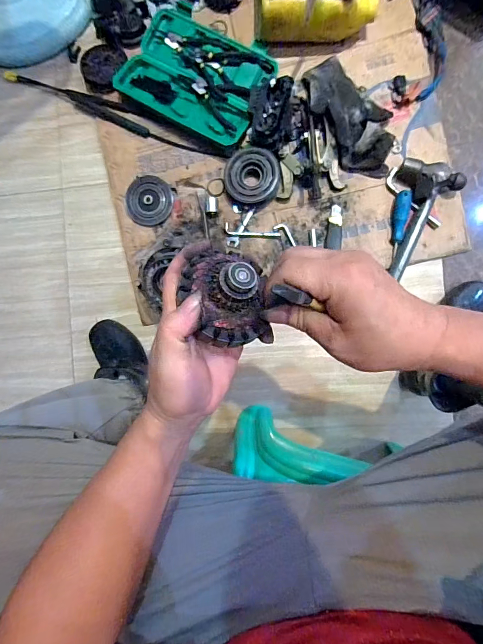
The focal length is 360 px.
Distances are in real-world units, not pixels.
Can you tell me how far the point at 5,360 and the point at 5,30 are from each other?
76.2cm

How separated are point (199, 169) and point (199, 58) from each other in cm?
22.4

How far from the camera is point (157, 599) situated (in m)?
0.344

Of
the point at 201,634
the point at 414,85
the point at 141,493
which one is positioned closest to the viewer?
the point at 141,493

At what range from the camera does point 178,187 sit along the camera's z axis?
2.509ft

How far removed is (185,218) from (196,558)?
0.629 metres

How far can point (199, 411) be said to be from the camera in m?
0.286

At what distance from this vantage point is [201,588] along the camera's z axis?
0.352 metres

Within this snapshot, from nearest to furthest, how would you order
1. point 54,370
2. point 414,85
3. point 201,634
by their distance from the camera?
point 201,634 < point 414,85 < point 54,370

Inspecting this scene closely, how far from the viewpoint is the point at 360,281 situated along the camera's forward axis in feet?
0.743

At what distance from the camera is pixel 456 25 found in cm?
71.5

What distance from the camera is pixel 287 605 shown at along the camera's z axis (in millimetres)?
342

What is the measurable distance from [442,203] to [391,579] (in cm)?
66.8

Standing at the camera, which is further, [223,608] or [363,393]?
[363,393]

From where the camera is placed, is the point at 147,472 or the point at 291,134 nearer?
the point at 147,472

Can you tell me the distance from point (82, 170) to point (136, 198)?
155mm

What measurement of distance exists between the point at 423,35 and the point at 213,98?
434 mm

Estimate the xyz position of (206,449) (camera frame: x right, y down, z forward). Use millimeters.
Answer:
(-76, 276, 771)

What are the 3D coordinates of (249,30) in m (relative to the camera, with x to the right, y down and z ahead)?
(0.015, -0.611, 0.745)

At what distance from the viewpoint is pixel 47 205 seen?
80.9 cm

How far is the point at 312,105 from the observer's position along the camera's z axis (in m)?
0.674

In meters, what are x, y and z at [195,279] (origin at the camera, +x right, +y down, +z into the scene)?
(-0.036, -0.032, 0.273)

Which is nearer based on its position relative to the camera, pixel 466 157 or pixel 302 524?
pixel 302 524
